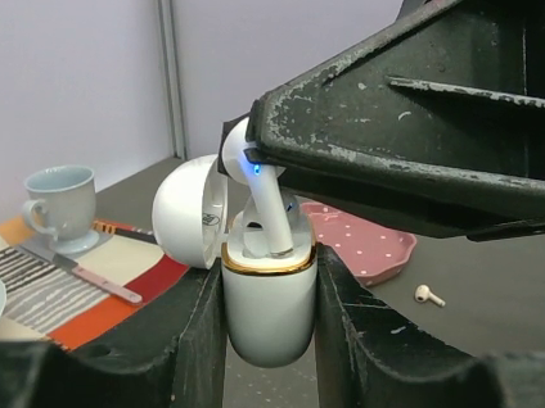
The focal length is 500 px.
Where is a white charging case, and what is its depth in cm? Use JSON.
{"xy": [268, 291], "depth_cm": 10.9}
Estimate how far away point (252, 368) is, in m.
0.46
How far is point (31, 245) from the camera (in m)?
0.66
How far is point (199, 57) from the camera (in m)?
0.94
